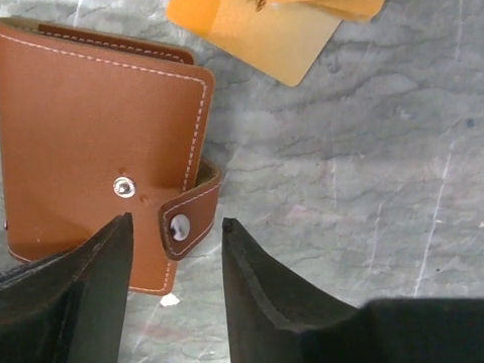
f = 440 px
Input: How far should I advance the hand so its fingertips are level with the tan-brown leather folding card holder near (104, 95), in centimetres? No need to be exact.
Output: Approximately 3 cm.
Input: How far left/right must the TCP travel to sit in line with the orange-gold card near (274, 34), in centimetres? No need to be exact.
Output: My estimate is 3 cm right.
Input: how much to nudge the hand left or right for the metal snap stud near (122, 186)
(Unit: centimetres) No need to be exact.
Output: About 2 cm left, I think.
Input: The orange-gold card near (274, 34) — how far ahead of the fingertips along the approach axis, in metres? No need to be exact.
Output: It's 0.05 m.
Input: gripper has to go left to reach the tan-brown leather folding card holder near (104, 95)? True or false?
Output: true
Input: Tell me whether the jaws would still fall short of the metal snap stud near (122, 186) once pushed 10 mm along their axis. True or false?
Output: true
